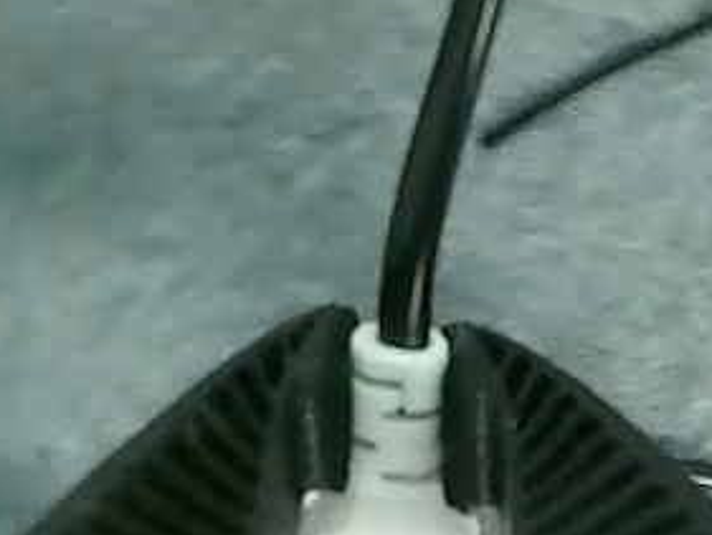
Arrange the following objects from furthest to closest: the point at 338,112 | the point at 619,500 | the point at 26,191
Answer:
the point at 26,191 → the point at 338,112 → the point at 619,500

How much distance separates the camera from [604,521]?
0.097 meters

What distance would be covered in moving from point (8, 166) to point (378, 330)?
198mm

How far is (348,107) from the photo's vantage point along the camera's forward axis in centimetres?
27.5

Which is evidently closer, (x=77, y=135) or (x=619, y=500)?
(x=619, y=500)

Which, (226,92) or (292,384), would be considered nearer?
(292,384)

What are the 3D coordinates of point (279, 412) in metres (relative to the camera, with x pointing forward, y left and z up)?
(0.112, 0.007, -0.014)

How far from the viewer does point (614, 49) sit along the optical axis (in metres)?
0.257

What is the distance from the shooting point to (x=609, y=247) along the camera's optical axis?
0.264 meters

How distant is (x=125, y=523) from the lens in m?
0.097

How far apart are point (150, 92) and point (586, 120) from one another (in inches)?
4.25

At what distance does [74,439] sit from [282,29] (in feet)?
0.382

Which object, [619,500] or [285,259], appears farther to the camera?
[285,259]

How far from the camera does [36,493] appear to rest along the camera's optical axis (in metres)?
0.310

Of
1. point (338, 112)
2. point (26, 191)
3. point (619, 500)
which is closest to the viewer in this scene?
point (619, 500)

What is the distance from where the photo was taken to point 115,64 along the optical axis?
0.948ft

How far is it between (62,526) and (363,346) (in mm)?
39

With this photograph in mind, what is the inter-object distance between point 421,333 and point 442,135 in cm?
2.2

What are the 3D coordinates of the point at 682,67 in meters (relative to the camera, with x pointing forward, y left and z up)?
(0.254, -0.075, 0.046)

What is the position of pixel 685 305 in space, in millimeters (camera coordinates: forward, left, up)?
(262, -76, -9)

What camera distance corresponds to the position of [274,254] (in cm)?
28.5

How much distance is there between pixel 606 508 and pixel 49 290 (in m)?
0.226

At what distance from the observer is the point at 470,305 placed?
27.5 centimetres
